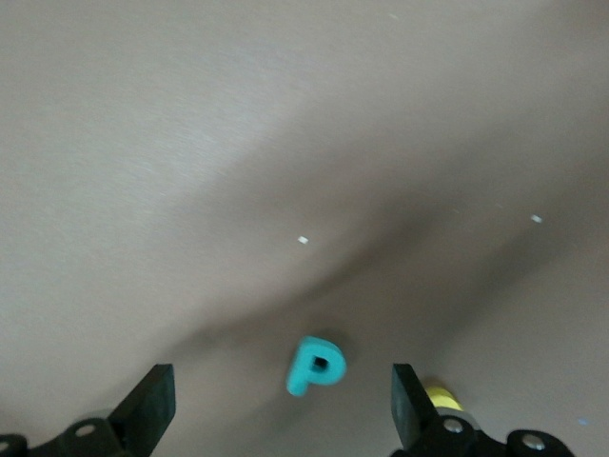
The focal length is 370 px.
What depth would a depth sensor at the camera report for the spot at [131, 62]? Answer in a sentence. Relative to the camera, the spot at [131, 62] sits at a depth of 16.7 cm.
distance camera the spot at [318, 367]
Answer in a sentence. From the lens, the spot at [318, 367] is about 19.5 cm away.
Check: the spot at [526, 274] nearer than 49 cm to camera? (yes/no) yes
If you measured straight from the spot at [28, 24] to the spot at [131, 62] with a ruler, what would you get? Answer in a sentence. Measured in 3D, the distance from the spot at [28, 24] to the spot at [131, 62] is 4.5 cm.
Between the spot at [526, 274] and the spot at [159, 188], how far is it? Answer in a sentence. A straight line from the spot at [159, 188] to the spot at [526, 274] would be 19.5 cm long.
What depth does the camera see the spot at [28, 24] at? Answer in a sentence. Judging by eye, the spot at [28, 24] is 16.1 cm from the camera.
